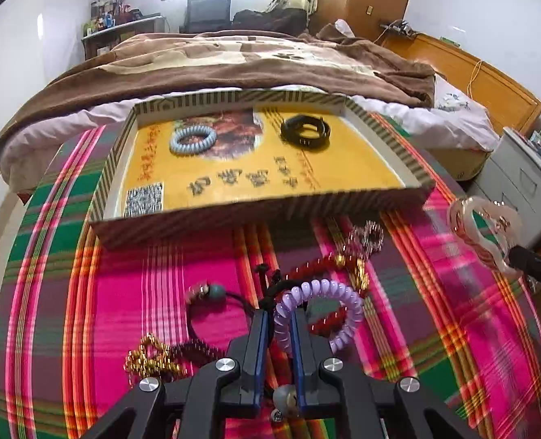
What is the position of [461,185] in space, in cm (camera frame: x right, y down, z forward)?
(84.9, -18.6, 87.7)

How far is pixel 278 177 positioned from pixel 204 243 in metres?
0.10

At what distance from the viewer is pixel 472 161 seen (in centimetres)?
75.7

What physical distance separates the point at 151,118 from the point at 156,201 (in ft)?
0.58

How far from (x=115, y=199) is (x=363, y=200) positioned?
0.23 metres

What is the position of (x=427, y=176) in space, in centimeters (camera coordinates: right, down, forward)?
(17.3, -5.4, 23.7)

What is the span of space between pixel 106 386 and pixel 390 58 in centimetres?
170.5

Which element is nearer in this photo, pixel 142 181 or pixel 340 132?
pixel 142 181

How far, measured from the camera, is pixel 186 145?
0.25 metres

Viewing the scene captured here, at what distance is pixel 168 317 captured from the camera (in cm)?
14.5

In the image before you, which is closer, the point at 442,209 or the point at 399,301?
the point at 399,301

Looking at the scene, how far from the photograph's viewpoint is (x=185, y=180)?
229mm

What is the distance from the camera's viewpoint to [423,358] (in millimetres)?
136

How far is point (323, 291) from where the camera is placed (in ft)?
0.40

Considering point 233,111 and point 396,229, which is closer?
point 396,229

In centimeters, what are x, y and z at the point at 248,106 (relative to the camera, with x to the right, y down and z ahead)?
(-3.3, -17.0, 34.6)

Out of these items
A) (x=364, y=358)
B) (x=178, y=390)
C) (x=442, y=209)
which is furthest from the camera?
(x=442, y=209)

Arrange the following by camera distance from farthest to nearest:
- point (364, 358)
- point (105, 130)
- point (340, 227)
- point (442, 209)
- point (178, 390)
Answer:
1. point (105, 130)
2. point (442, 209)
3. point (340, 227)
4. point (364, 358)
5. point (178, 390)

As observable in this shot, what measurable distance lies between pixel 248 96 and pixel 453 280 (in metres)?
0.35

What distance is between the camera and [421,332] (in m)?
0.15

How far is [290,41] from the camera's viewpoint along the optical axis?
1429 mm

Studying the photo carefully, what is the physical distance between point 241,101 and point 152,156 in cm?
15.8

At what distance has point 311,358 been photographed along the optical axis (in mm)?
75
